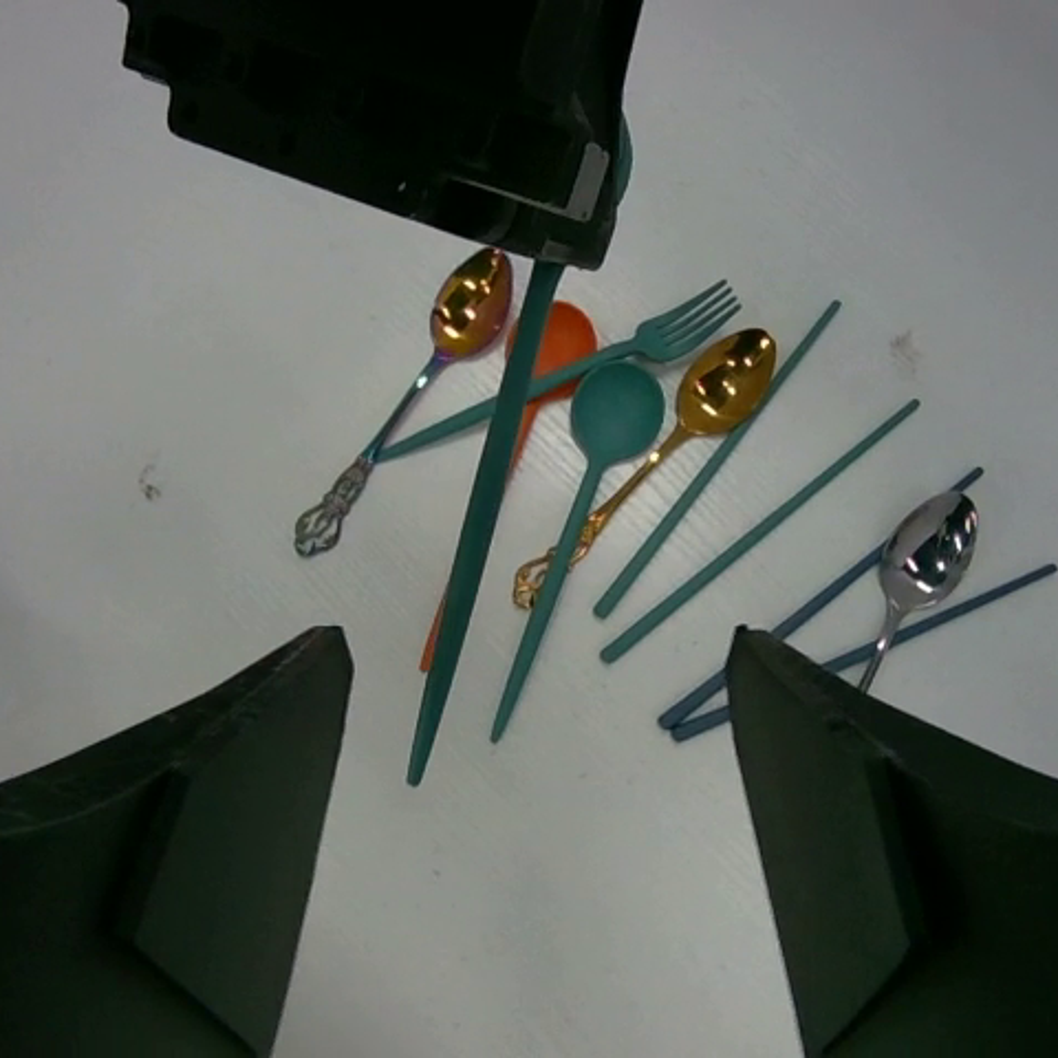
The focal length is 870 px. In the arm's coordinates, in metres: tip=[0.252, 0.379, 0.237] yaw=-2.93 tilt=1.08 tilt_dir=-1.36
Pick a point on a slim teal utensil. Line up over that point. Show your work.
Slim teal utensil: at (616, 413)
Where the gripper would land: (543, 695)
Gap right in the image ≈ 0.032 m
Gap up in the image ≈ 0.122 m
Image right, in the arm's axes = (cos(yaw), sin(yaw)) = (cos(-2.93), sin(-2.93)) = (-0.978, -0.210)
Image up, in the arm's axes = (-sin(yaw), cos(yaw)) = (0.210, -0.978)
Move = gap right · image right + gap up · image up = 0.032 · (-0.978, -0.210) + 0.122 · (0.210, -0.978) = (-0.006, -0.126) m
New position = tip + move = (0.252, 0.379) + (-0.006, -0.126) = (0.246, 0.253) m
Distance to move = √((-0.006)² + (-0.126)²) = 0.126 m
Lined up to begin with (within 0.02 m)? 0.126 ≥ 0.02, so no
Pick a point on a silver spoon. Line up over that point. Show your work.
Silver spoon: at (929, 549)
Where the gripper would land: (543, 695)
Gap right in the image ≈ 0.164 m
Gap up in the image ≈ 0.059 m
Image right, in the arm's axes = (cos(yaw), sin(yaw)) = (cos(-2.93), sin(-2.93)) = (-0.978, -0.210)
Image up, in the arm's axes = (-sin(yaw), cos(yaw)) = (0.210, -0.978)
Move = gap right · image right + gap up · image up = 0.164 · (-0.978, -0.210) + 0.059 · (0.210, -0.978) = (-0.148, -0.092) m
New position = tip + move = (0.252, 0.379) + (-0.148, -0.092) = (0.104, 0.287) m
Distance to move = √((-0.148)² + (-0.092)²) = 0.174 m
Lined up to begin with (within 0.02 m)? 0.174 ≥ 0.02, so no
